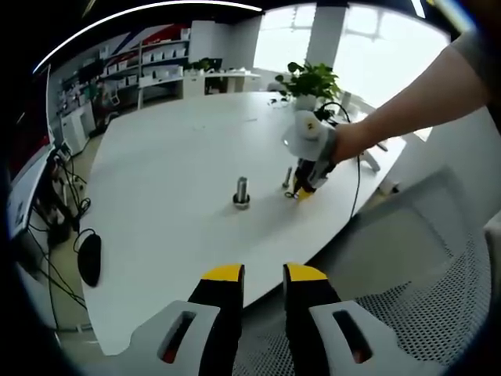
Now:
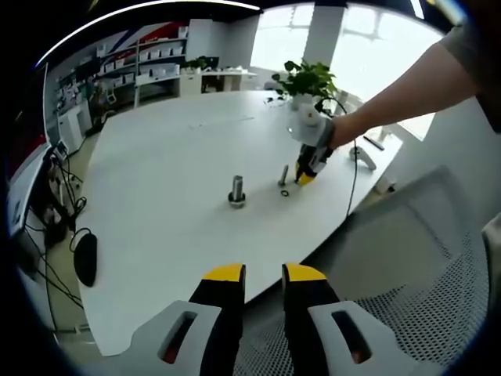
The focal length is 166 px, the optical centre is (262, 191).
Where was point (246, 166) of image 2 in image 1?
[250, 168]
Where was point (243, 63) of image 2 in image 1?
[246, 64]
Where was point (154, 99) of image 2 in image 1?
[158, 101]
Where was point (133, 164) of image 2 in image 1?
[137, 166]
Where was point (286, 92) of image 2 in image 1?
[290, 93]
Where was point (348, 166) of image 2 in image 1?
[351, 167]
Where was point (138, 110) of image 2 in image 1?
[142, 112]
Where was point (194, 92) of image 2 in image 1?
[197, 94]
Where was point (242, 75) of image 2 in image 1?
[245, 77]
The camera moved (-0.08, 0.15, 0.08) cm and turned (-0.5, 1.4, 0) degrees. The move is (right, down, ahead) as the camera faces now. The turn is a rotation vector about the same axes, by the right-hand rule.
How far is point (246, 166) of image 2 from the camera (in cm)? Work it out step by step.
In image 1: (250, 168)
Lens distortion: small
Corrected for the turn = (250, 168) rotated by (0.5, -1.4, 0) degrees = (246, 166)
Parallax in x = 246 - 246 = 0 px, too small to triangulate
Depth: about 43.2 cm
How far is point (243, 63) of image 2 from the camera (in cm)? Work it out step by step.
In image 1: (246, 64)
Lens distortion: too large to triangulate
Depth: about 337.6 cm
